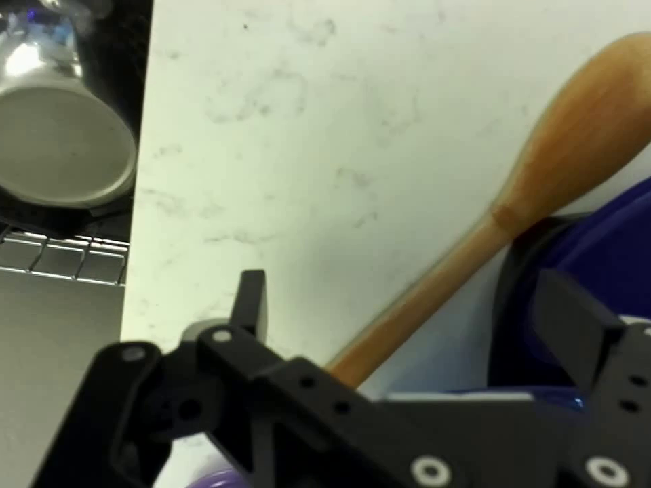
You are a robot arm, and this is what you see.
Q: Are the camera and the spot at pixel (129, 120) less than 23 centimeters apart? (yes/no)
A: no
Q: How far is the wooden spoon at (500, 221) away from the spot at pixel (151, 143)? Reply in plain English.
A: Around 18.4 centimeters.
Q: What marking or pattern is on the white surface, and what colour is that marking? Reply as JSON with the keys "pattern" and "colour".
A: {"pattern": "marble-like veins", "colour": "grey"}
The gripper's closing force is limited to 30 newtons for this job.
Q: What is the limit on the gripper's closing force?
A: The closing force is limited to 30 newtons.
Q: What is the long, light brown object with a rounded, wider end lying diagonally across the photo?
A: It is a wooden spoon.
Q: Between the spot at pixel (142, 350) and the wooden spoon at (500, 221), which is nearer the lens? Reply in plain English.
A: I'd say the spot at pixel (142, 350).
Q: The spot at pixel (76, 181) and the spot at pixel (151, 143): which one is nearer to the camera? Reply in plain English.
A: It's the spot at pixel (151, 143).
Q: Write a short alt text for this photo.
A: A robot gripper hovers over a white marbled counter with a wooden spoon, blue and purple items, and shiny metal cookware at the left.
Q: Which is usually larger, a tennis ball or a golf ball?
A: A tennis ball is usually larger than a golf ball.
